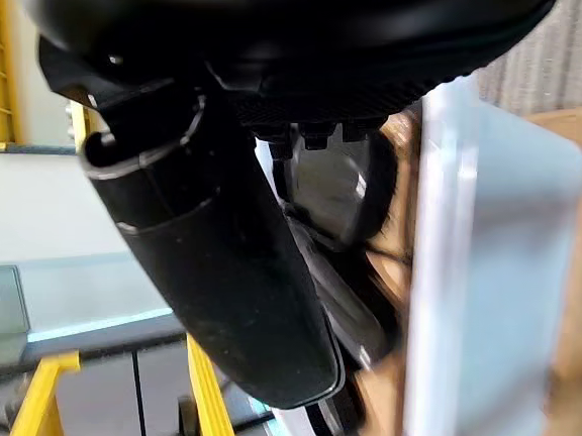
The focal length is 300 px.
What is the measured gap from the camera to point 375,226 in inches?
13.37

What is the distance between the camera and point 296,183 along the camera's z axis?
482 mm

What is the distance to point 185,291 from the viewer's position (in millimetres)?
63

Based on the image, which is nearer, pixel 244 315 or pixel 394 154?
pixel 244 315

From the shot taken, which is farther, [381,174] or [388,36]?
[381,174]

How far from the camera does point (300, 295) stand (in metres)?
0.074

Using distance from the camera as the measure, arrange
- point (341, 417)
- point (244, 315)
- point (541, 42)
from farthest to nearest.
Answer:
point (541, 42) > point (341, 417) > point (244, 315)

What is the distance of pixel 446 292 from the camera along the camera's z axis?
23.9 cm

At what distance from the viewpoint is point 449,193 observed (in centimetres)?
23.4

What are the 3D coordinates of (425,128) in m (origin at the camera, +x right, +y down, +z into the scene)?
(0.101, -0.067, 0.235)

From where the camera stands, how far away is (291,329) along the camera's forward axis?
0.074 meters

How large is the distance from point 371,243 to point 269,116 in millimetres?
302

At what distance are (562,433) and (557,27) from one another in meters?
0.667

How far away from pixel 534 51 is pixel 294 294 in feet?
2.575

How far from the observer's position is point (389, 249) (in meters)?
0.337

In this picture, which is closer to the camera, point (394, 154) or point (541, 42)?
point (394, 154)

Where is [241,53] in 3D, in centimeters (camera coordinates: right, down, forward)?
(-0.8, -2.7, 5.1)

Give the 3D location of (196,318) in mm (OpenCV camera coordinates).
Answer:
(-21, 23, 67)

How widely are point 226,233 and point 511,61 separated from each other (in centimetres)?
81.2

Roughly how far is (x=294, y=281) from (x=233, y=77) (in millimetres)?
45

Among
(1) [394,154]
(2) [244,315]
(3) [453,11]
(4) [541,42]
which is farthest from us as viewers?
(4) [541,42]

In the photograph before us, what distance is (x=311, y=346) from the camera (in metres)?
0.079

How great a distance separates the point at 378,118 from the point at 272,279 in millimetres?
51
